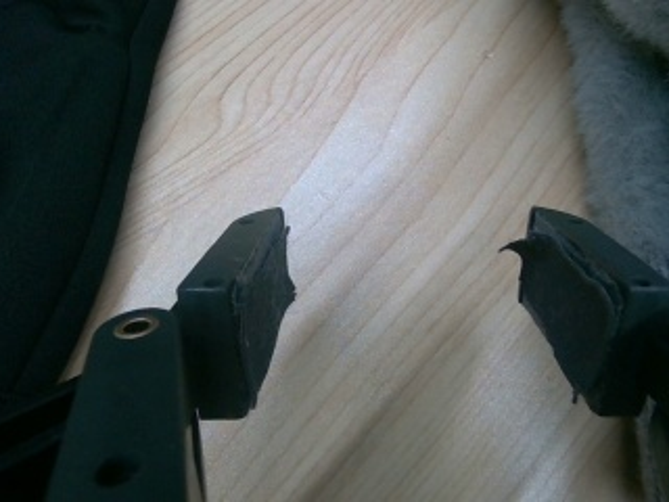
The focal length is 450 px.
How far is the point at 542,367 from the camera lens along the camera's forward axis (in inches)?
4.45

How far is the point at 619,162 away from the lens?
0.372ft

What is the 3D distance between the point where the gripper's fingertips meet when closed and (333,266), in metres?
0.026

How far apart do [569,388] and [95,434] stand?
106mm

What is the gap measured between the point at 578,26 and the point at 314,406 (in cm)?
15.0

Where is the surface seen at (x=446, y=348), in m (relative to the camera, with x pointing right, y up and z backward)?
(0.029, -0.025, -0.116)

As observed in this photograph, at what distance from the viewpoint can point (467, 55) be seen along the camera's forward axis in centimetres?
15.7

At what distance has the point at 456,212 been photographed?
0.131 m

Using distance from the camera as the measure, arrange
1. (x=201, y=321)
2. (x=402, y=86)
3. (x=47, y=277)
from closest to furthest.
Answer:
1. (x=201, y=321)
2. (x=47, y=277)
3. (x=402, y=86)

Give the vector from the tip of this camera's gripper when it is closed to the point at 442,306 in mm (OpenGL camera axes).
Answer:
(8, -9, -9)

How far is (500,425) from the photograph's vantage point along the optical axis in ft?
0.355

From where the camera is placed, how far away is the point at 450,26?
0.163m

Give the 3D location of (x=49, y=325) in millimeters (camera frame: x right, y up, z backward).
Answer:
(-66, -17, -110)

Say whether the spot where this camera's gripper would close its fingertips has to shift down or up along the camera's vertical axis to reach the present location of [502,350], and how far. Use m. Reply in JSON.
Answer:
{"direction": "down", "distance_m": 0.020}

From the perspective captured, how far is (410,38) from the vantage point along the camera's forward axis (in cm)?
16.0

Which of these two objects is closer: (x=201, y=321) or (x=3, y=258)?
(x=201, y=321)

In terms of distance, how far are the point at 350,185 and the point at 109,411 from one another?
95mm

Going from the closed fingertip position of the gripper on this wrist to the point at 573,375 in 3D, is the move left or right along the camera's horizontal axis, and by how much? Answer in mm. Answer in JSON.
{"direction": "right", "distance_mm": 21}

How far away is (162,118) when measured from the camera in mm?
148

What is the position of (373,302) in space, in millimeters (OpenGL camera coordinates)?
(11, -14, -122)

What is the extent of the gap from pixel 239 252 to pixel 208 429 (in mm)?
53

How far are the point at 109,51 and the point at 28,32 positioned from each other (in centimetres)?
2.4

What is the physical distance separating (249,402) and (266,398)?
3.8cm

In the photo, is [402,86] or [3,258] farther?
[402,86]

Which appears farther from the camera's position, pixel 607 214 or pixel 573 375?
pixel 607 214

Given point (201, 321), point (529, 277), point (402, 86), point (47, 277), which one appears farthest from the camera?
point (402, 86)

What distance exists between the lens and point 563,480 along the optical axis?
10.3cm
